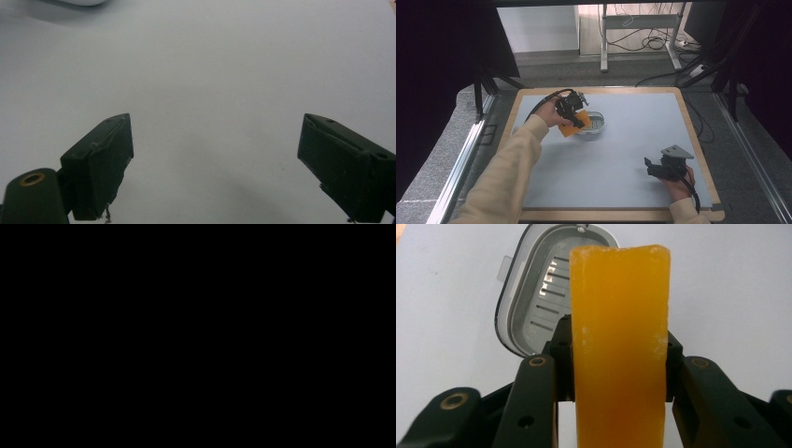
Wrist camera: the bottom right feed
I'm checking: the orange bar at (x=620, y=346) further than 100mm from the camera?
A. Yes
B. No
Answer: B
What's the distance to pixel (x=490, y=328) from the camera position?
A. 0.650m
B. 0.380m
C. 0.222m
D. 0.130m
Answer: C
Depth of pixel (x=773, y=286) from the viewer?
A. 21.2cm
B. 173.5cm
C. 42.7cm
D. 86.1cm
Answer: A
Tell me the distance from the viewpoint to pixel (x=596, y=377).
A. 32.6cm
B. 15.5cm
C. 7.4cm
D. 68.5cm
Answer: C
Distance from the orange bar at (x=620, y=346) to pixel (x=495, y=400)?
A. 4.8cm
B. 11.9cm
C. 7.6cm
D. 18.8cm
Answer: A
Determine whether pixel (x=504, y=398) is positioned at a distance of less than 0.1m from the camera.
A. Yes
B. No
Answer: A
